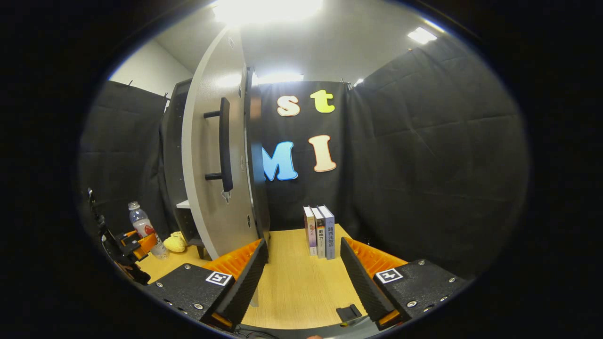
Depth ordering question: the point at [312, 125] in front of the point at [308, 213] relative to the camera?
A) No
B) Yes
A) No
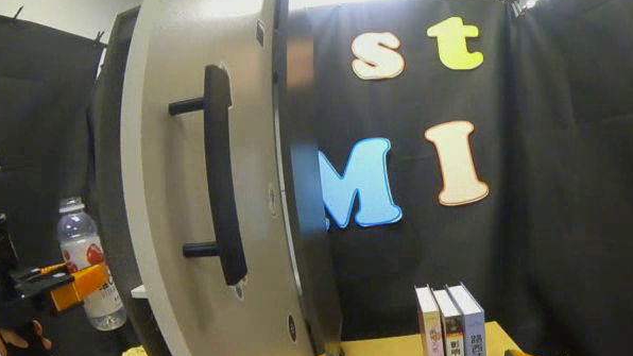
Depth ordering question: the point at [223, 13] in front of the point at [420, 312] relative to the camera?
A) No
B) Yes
B) Yes
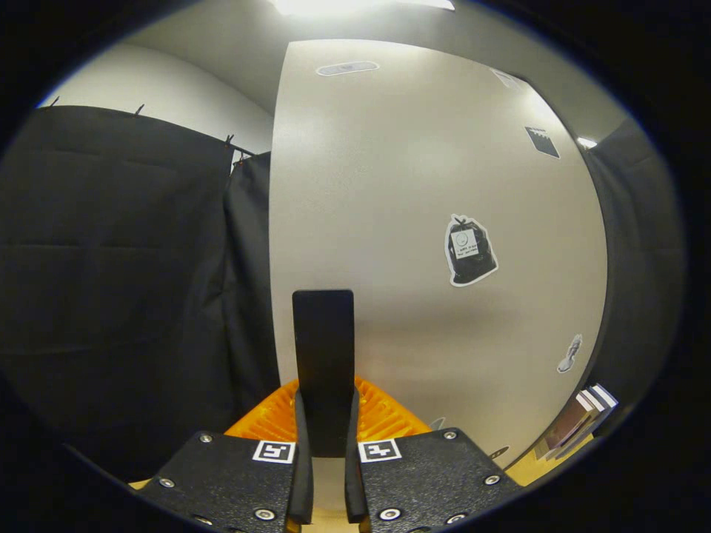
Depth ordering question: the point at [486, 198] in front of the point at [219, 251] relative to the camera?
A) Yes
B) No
A) Yes
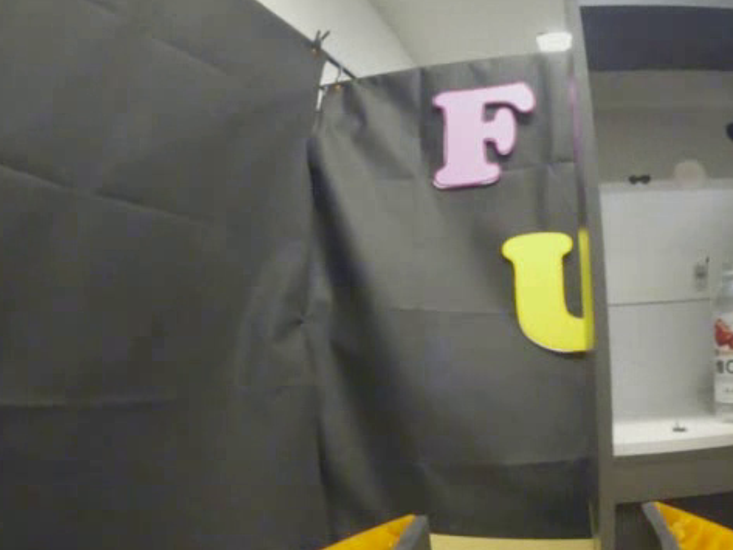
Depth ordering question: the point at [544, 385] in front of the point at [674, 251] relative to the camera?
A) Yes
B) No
B) No
